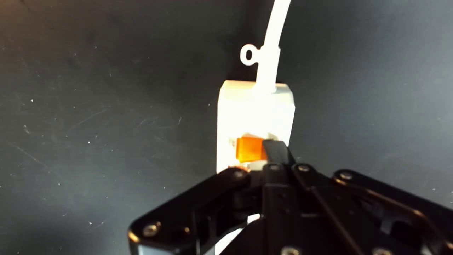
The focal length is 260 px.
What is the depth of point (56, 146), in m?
0.245
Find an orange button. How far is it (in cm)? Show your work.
Location: (250, 149)
Edge pixels: (249, 135), (251, 161)
Size in pixels = √((251 − 249)² + (161 − 135)²) = 26 px
Actual size ≈ 1.8 cm
Depth = focal length × actual size / size in pixels = 260 × 1.8 / 26 = 18.0 cm
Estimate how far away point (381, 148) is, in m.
0.216
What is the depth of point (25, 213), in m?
0.298
